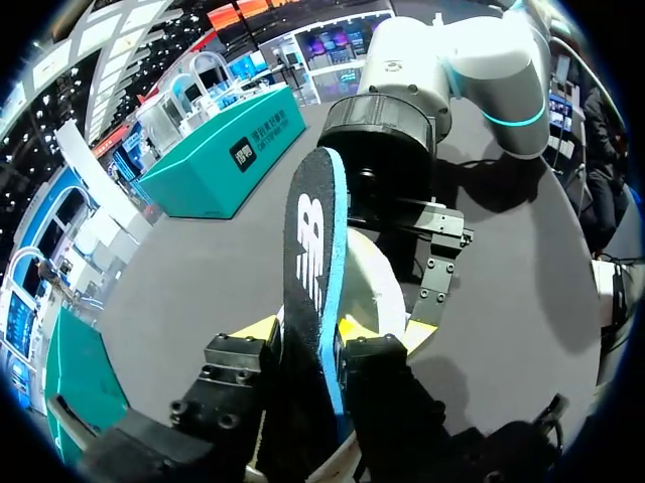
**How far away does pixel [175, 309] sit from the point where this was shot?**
0.272 meters

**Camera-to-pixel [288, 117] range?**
0.469 meters

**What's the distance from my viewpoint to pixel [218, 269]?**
0.296 meters

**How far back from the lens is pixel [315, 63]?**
4.150 meters

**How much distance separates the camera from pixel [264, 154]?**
0.419 meters

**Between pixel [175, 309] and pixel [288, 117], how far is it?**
0.488 meters

